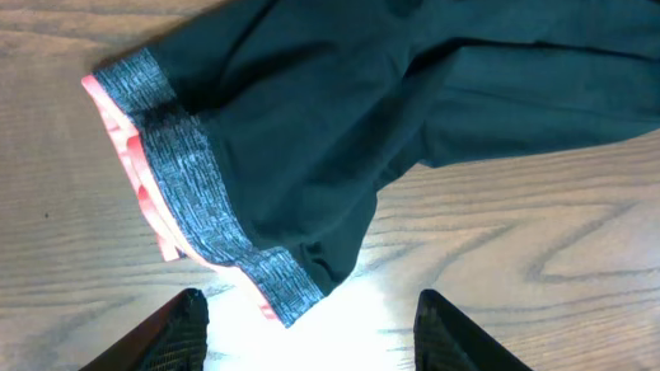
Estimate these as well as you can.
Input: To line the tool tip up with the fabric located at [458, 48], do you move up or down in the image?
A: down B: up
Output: B
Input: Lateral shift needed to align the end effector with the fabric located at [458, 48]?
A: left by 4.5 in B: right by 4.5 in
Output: B
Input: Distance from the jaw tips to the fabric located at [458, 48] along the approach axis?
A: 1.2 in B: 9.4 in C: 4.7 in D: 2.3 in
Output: B
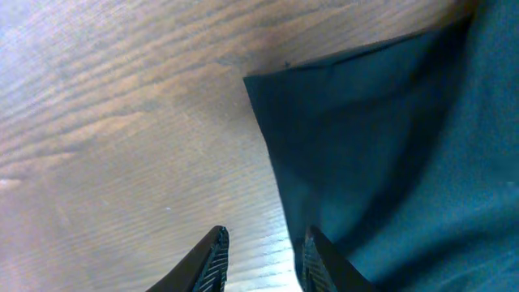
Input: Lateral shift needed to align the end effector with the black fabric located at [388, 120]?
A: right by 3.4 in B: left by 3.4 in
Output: A
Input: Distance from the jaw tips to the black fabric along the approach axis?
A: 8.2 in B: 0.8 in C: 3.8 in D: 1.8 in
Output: C
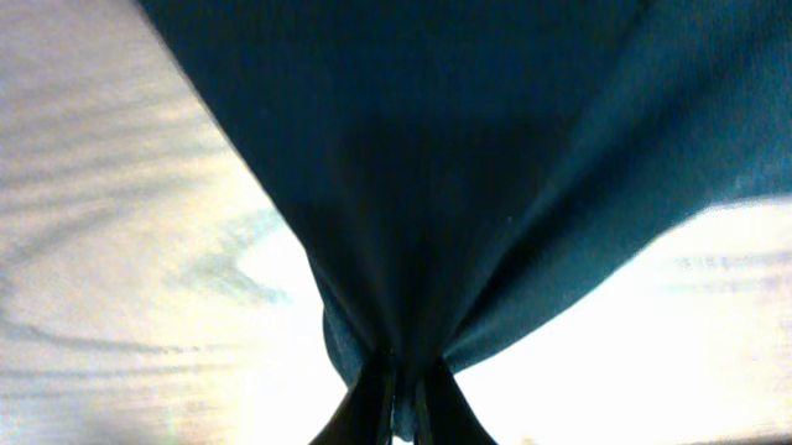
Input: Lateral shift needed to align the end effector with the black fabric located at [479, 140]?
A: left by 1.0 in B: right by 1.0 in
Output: B
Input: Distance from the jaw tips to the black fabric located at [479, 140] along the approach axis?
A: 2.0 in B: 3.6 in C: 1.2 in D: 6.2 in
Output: A
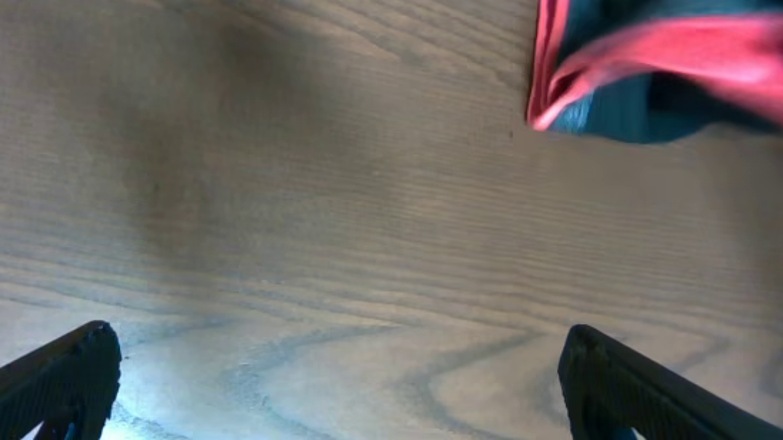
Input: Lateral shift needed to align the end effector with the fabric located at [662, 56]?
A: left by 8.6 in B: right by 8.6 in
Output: B
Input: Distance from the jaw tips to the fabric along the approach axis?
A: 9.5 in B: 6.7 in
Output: A
